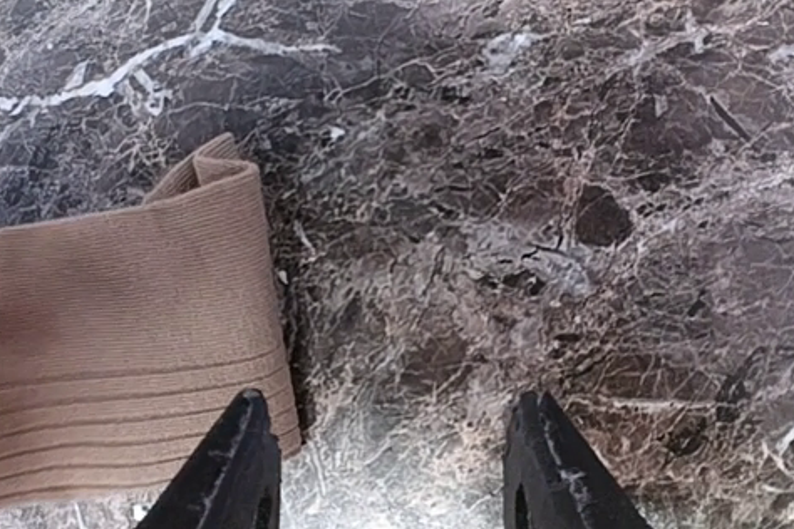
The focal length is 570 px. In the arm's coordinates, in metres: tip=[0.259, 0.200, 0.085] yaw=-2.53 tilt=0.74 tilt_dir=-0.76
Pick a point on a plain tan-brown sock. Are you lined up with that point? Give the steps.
Plain tan-brown sock: at (56, 359)
Spot straight below the gripper: (446, 364)
Error right in the image ≈ -0.093 m
Error up in the image ≈ 0.001 m
Image right, in the arm's axes = (cos(yaw), sin(yaw)) = (cos(-2.53), sin(-2.53)) = (-0.819, -0.574)
Image up, in the arm's axes = (-sin(yaw), cos(yaw)) = (0.574, -0.819)
Move = error right × image right + error up × image up = -0.093 × (-0.819, -0.574) + 0.001 × (0.574, -0.819) = (0.077, 0.053) m
Goal = tip + move = (0.259, 0.200) + (0.077, 0.053) = (0.336, 0.253) m
Length of the move = √(0.077² + 0.053²) = 0.093 m
Lined up (within 0.02 m)? 0.093 ≥ 0.02, so no
